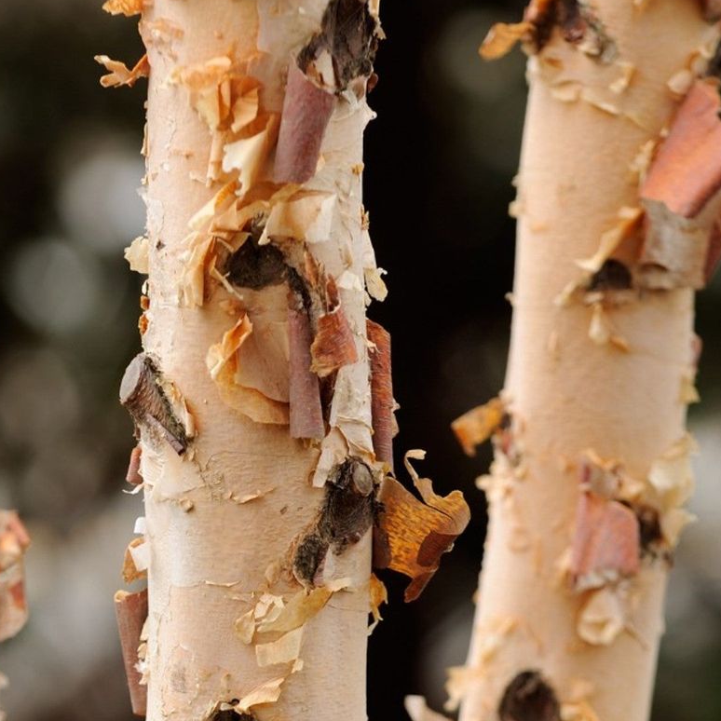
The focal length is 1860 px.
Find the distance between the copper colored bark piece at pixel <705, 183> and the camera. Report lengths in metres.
0.725 metres

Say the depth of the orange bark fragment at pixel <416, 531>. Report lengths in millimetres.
516 millimetres

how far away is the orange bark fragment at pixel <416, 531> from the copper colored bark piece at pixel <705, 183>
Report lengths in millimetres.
274 millimetres

